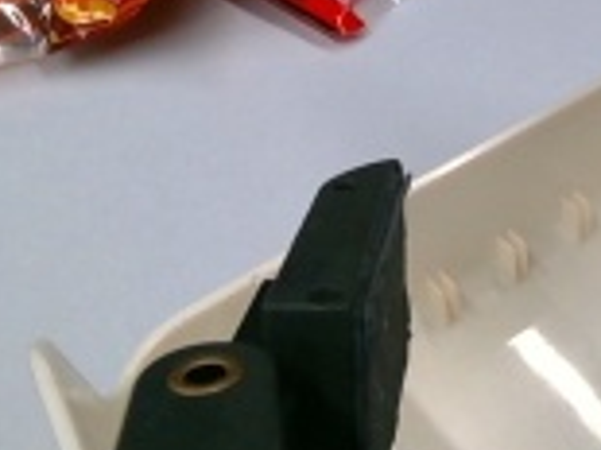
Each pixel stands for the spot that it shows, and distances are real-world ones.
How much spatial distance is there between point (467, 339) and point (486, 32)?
0.151m

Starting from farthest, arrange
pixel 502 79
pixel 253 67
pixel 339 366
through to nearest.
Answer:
1. pixel 253 67
2. pixel 502 79
3. pixel 339 366

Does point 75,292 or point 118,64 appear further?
point 118,64

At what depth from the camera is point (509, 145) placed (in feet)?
0.731

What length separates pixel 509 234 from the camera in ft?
0.791

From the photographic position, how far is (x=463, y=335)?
0.793 feet

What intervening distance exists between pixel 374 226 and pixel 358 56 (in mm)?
266

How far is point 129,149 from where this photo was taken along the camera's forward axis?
33.3 centimetres

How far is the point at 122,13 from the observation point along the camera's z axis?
360 millimetres

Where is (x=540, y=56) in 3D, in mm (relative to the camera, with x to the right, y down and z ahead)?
(95, -67, 321)

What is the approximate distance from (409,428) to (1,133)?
0.692 feet

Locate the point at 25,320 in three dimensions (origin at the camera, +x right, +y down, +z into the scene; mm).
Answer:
(-83, 29, 289)

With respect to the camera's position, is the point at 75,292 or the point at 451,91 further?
the point at 451,91

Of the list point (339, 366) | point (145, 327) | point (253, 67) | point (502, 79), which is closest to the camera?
point (339, 366)

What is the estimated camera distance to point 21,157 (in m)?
0.343

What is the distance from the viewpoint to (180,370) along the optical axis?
0.241 feet

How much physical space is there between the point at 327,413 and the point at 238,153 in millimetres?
249

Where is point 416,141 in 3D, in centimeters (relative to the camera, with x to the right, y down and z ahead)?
(4.3, -3.0, 30.4)

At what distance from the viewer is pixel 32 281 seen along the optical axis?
0.299 meters

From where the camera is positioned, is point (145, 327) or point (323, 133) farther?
point (323, 133)

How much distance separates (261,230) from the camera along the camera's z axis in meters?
0.292

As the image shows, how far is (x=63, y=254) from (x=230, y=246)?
0.057m

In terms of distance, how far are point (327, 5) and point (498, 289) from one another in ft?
0.527
